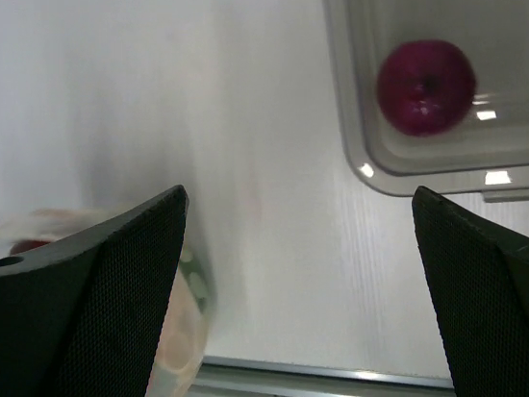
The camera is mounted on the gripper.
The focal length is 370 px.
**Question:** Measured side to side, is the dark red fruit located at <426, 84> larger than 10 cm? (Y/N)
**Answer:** N

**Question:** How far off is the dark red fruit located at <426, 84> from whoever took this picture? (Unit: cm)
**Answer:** Maybe 28.3 cm.

